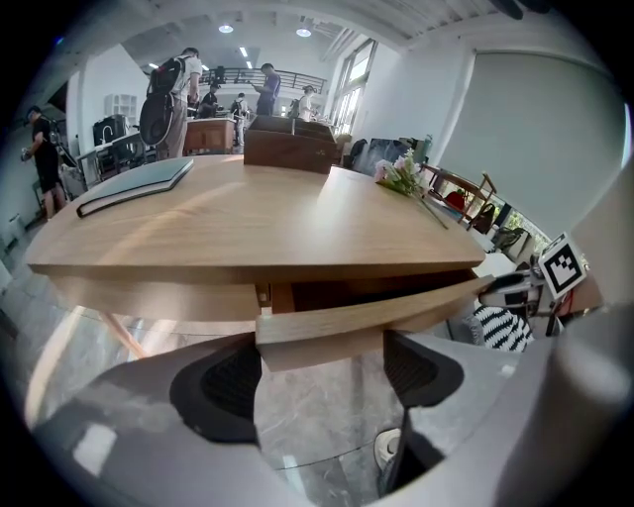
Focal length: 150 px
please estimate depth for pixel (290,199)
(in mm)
145 millimetres.
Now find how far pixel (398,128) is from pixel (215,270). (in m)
2.580 metres.
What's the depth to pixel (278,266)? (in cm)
7.5 centimetres.
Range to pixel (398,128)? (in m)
1.532 metres.
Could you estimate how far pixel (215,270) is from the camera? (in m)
0.065 metres.
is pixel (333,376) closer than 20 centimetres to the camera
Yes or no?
No.
